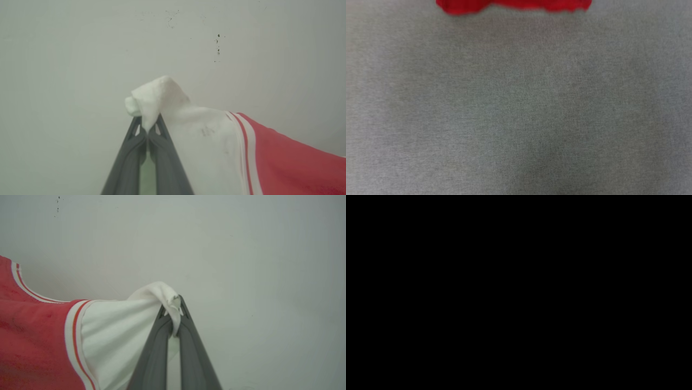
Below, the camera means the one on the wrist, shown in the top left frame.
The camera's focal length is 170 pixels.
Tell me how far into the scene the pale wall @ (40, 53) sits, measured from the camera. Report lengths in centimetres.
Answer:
30.1 centimetres
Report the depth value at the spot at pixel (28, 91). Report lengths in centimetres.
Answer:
30.0 centimetres
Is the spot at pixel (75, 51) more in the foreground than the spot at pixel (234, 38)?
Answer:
Yes
